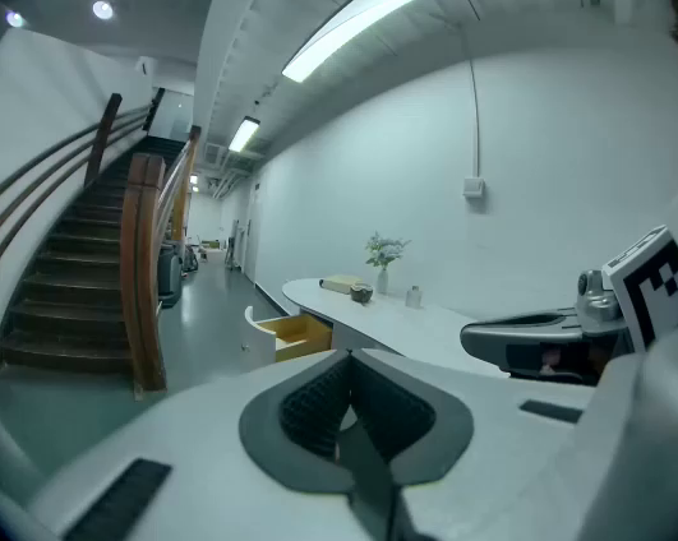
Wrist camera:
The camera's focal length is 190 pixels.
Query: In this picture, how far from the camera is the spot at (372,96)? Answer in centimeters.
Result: 118.9 centimeters.
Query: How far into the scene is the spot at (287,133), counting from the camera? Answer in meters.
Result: 2.388 meters.
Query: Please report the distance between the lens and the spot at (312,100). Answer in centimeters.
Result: 176.0 centimeters.
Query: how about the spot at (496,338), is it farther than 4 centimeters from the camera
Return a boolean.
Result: True
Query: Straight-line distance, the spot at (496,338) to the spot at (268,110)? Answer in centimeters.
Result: 302.8 centimeters.
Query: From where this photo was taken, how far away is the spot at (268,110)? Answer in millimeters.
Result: 1977 millimeters.
